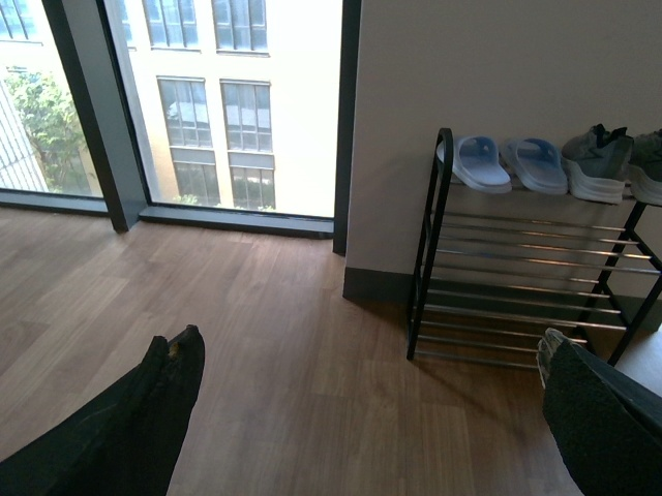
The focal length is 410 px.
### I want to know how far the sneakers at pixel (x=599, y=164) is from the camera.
73.1 cm.

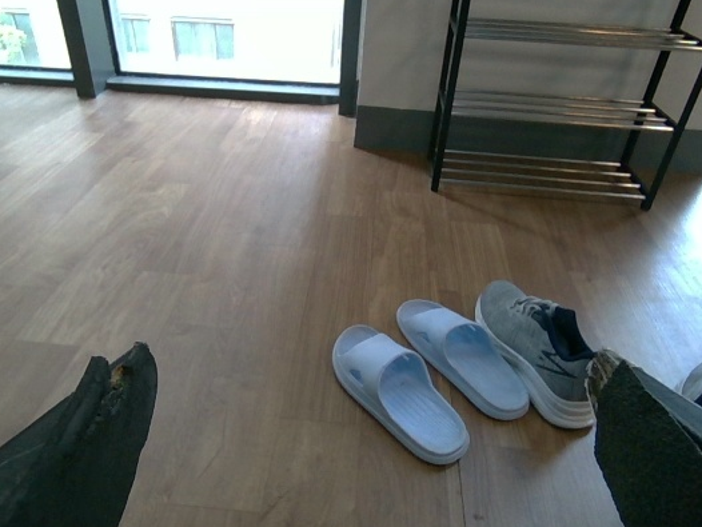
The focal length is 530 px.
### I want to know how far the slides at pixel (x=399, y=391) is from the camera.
70.1 cm.

